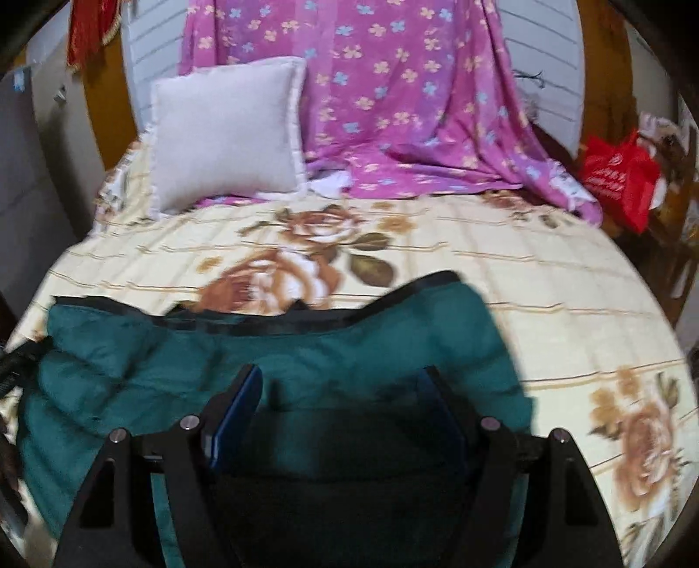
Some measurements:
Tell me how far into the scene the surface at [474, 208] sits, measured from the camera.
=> Looks like 16.8 in.
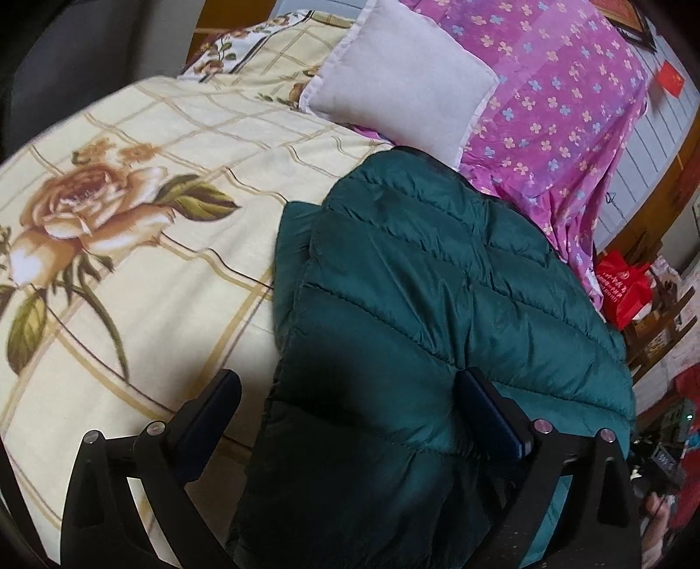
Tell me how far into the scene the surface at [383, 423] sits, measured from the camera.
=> Looks like 3.0 in.
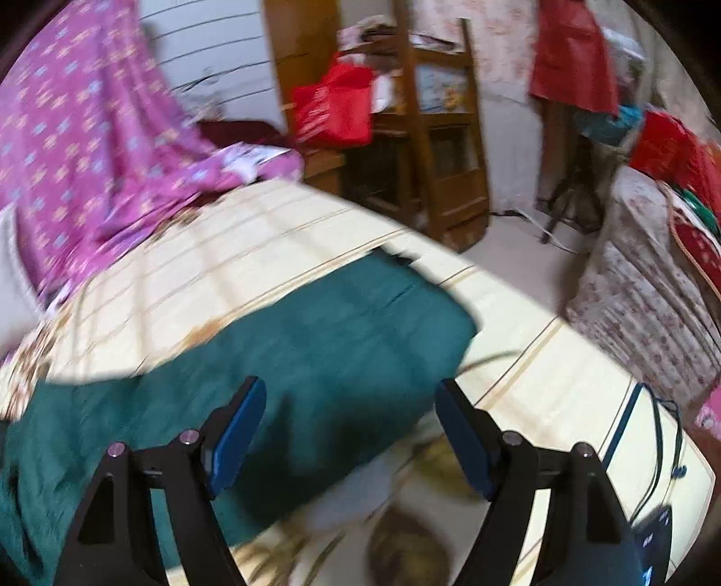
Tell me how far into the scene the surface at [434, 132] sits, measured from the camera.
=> Looks like 29.7 in.
